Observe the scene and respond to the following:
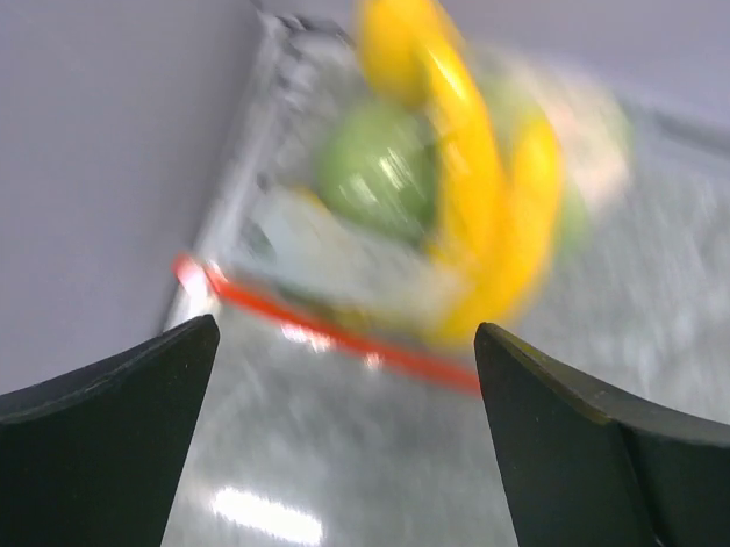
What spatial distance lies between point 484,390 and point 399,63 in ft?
0.634

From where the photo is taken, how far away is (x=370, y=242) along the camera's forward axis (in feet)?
0.822

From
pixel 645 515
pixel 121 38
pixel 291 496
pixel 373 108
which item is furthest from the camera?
pixel 291 496

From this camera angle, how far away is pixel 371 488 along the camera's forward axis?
12.64 inches

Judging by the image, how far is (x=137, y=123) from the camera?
260mm

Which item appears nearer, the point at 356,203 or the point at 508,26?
the point at 356,203

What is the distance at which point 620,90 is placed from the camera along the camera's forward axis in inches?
14.08

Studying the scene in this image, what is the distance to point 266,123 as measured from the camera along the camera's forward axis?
37.4cm

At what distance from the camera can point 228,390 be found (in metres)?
0.328

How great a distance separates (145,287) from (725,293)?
438 mm

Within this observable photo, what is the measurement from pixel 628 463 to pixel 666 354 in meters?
0.343

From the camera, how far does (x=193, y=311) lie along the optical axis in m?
0.338

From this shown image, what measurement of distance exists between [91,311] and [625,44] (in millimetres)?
388

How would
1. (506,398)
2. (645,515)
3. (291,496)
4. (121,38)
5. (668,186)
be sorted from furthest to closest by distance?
1. (668,186)
2. (291,496)
3. (121,38)
4. (506,398)
5. (645,515)

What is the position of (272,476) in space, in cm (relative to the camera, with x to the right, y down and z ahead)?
(-6.6, 14.4, 32.0)

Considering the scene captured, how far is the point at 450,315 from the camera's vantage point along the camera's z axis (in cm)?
25.9

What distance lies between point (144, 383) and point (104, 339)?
211 mm

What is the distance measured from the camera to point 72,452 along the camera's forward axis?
7.8 cm

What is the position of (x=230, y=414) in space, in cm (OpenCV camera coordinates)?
(-9.7, 10.1, 32.5)

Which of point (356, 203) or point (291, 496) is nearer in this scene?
point (356, 203)

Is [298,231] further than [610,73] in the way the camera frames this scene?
No

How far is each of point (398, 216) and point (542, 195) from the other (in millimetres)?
80

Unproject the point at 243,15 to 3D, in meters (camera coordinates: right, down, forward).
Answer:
(-0.095, -0.202, 0.353)
